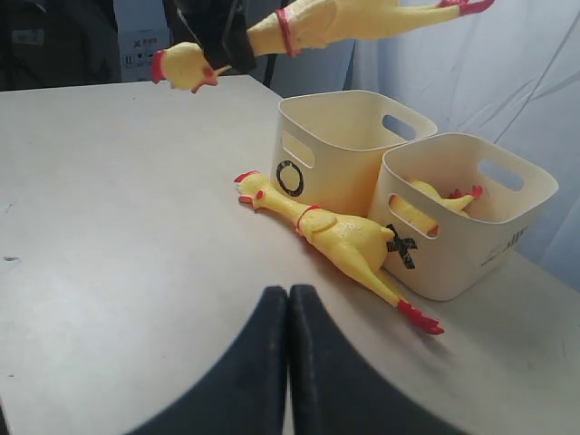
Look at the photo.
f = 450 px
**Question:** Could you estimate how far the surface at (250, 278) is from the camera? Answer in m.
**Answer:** Around 0.562 m.

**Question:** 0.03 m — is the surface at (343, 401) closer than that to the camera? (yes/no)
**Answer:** No

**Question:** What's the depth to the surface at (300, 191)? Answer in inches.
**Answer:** 26.3 in from the camera.

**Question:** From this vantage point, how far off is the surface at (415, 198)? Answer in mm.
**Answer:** 537 mm or so.

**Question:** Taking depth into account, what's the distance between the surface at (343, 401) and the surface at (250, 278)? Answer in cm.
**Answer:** They're about 50.4 cm apart.

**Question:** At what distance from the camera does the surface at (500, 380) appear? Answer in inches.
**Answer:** 19.7 in.

